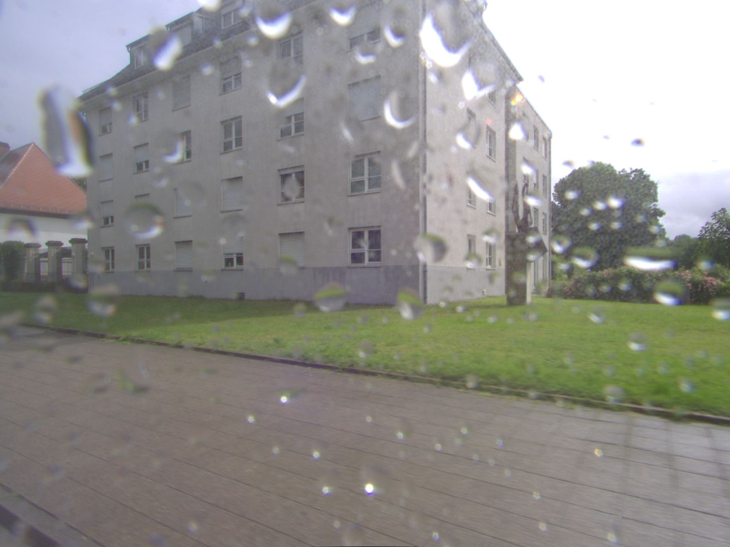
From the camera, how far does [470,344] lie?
26.1ft

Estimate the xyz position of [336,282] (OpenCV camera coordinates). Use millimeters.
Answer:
(-1165, 348, 17936)

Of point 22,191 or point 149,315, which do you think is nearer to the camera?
point 149,315

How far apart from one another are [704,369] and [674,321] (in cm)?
739

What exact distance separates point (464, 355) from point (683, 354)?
11.3ft

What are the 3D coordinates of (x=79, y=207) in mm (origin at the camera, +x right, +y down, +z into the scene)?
(-28275, -6280, 44571)

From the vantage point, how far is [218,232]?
2197 centimetres

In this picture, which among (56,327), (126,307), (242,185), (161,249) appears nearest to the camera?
(56,327)

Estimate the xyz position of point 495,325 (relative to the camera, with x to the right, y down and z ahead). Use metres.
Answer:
(3.12, 1.19, 10.69)

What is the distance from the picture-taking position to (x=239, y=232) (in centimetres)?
2110

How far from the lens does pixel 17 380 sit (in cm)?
631

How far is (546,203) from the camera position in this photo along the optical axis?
33.9 meters

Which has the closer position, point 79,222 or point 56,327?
point 56,327

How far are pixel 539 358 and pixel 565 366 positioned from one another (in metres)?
0.66

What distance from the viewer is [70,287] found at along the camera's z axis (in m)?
30.0

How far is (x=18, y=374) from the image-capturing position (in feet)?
22.3

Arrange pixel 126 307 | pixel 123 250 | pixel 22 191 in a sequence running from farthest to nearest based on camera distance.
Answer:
1. pixel 22 191
2. pixel 123 250
3. pixel 126 307

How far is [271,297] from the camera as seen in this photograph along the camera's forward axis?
19.9 m

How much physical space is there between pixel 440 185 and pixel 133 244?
18.5 metres

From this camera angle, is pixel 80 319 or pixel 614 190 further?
pixel 614 190

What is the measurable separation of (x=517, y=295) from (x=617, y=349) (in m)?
8.62

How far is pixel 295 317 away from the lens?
12585 millimetres

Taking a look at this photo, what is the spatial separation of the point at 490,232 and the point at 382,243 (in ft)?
27.1
